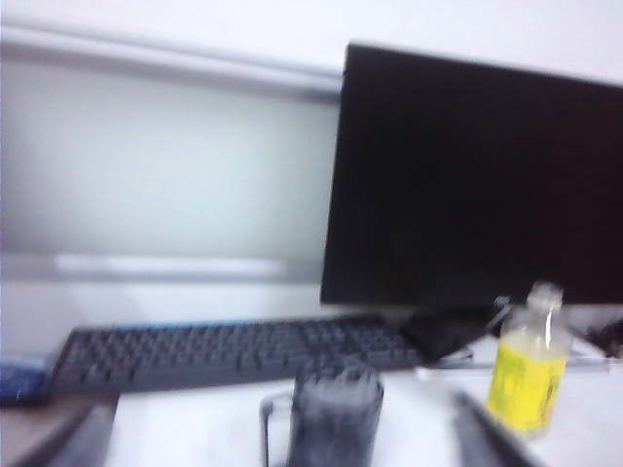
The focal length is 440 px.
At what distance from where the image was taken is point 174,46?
1.716 ft

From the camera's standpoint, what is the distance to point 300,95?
1.948 ft

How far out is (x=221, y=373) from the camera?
0.507 metres

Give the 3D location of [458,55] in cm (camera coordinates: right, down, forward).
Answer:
(20.0, -25.7, 63.8)

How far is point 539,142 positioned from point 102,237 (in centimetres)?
58.9

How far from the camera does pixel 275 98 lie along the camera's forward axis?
1.929ft

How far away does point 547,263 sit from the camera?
646 mm

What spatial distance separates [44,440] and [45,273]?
0.199 m

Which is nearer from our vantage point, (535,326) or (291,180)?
(535,326)

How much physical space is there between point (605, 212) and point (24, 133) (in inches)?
30.65

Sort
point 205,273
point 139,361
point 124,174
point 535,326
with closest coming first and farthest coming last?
point 535,326, point 139,361, point 124,174, point 205,273

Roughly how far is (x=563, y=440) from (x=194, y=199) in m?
0.531

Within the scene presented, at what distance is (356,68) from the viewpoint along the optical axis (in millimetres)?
506

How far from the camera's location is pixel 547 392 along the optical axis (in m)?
0.458

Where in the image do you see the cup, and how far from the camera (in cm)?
(337,413), 34.2 cm

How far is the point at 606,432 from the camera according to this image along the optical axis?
0.514 metres

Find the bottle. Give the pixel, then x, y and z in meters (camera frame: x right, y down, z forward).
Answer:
(531, 375), at (0.216, 0.143, 0.453)

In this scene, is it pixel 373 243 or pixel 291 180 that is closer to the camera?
pixel 373 243

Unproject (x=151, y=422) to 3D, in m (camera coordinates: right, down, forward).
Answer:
(-0.168, 0.188, 0.444)
